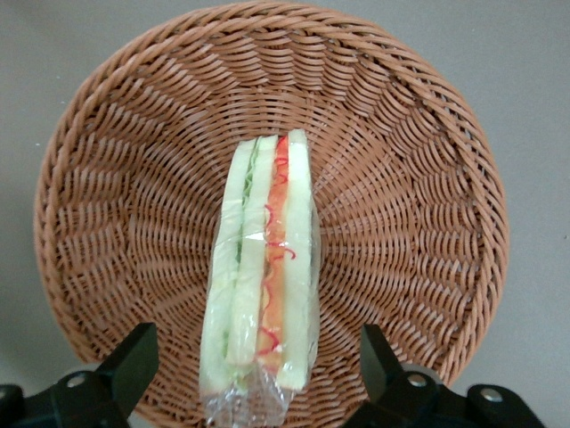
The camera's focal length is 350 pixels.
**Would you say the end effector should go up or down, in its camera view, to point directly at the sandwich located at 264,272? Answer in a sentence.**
In the camera picture, the vertical way to aim at the sandwich located at 264,272 is up.

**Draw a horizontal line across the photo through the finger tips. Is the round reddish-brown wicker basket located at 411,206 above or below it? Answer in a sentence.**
The round reddish-brown wicker basket located at 411,206 appears above the finger tips in the photo.

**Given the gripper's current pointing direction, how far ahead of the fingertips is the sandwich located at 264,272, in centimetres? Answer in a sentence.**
The along-axis distance from the fingertips to the sandwich located at 264,272 works out to 0.7 centimeters.

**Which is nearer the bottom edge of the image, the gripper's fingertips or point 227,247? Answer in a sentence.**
The gripper's fingertips are nearer the bottom of the image than point 227,247.

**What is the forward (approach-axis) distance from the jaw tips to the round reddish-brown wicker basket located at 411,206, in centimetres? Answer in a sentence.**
The along-axis distance from the fingertips to the round reddish-brown wicker basket located at 411,206 works out to 9.0 centimeters.

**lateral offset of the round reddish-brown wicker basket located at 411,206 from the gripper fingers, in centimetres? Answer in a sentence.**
In the left-right direction, the round reddish-brown wicker basket located at 411,206 is displaced from the claw by 10.1 centimeters right.

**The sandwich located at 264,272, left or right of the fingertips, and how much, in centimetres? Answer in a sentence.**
Laterally, the sandwich located at 264,272 lies away from the gripper tips by 0.1 centimeters right.

